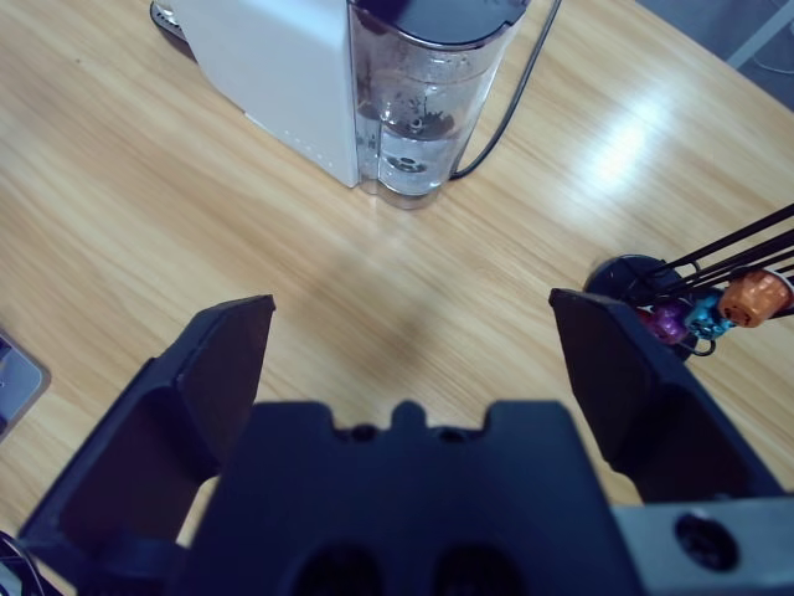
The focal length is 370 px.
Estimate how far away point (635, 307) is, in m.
0.31
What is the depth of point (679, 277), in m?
0.34
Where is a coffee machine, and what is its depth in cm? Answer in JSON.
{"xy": [374, 87], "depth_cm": 21.9}
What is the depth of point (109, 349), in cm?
29.0
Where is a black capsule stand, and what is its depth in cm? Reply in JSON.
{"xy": [638, 279], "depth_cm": 33.6}
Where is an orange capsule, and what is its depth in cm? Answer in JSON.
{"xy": [753, 297], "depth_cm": 20.7}
